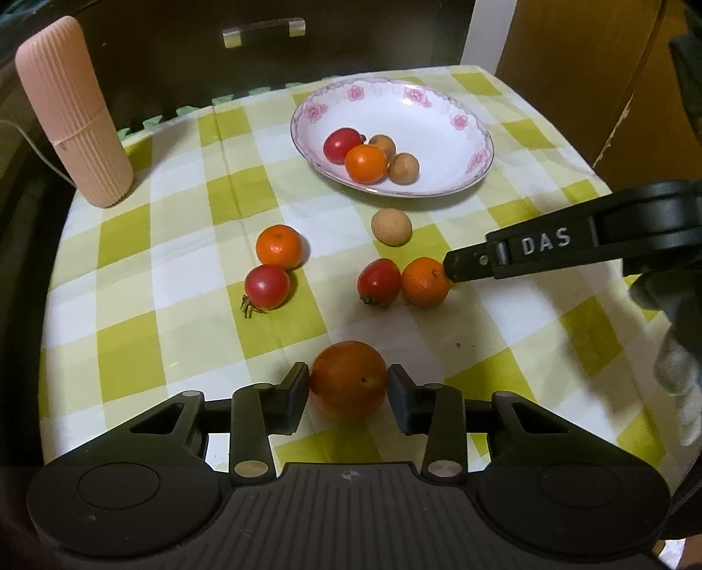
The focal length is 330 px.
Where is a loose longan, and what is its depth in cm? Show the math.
Location: (390, 227)
Edge pixels: (370, 227), (412, 227)
Span in pixels = 412 - 370 = 42 px
Physical span ≈ 3.0 cm
Depth = focal length · physical span / span in pixels = 330 · 3.0 / 42 = 23.6 cm
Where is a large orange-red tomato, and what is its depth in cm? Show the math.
Location: (348, 379)
Edge pixels: (347, 420), (350, 340)
Span in pixels = √((350 - 347)² + (420 - 340)²) = 80 px
Physical span ≈ 3.6 cm
Depth = focal length · physical span / span in pixels = 330 · 3.6 / 80 = 14.8 cm
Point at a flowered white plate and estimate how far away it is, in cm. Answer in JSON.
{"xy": [438, 109], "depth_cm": 29.7}
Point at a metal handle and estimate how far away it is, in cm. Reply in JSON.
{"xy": [263, 31], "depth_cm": 25.8}
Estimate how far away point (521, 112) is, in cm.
33.8
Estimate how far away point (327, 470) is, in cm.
6.1
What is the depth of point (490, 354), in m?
0.207
